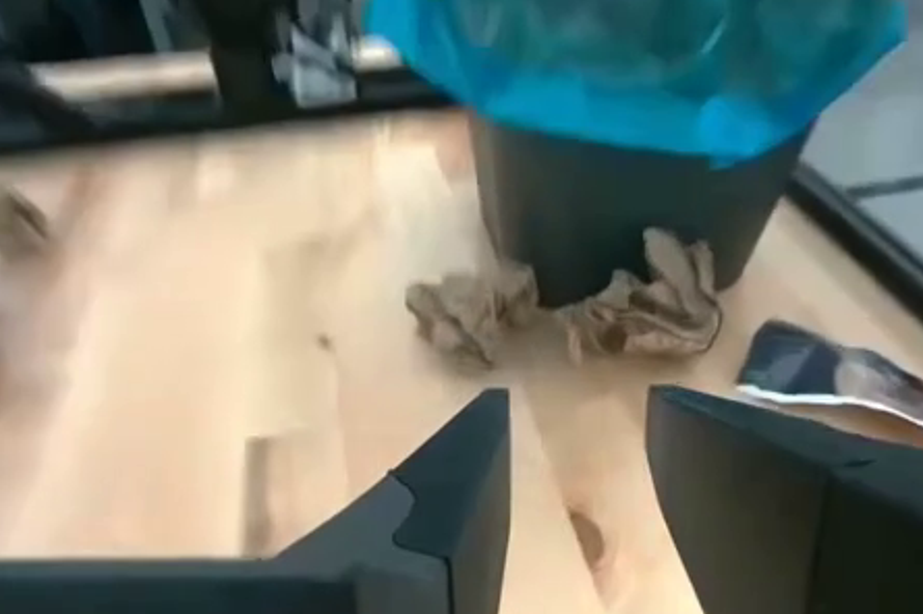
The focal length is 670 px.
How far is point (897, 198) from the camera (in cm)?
195.6
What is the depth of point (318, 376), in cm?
34.2
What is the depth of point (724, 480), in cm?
8.1
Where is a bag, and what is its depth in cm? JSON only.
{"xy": [673, 34], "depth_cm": 25.1}
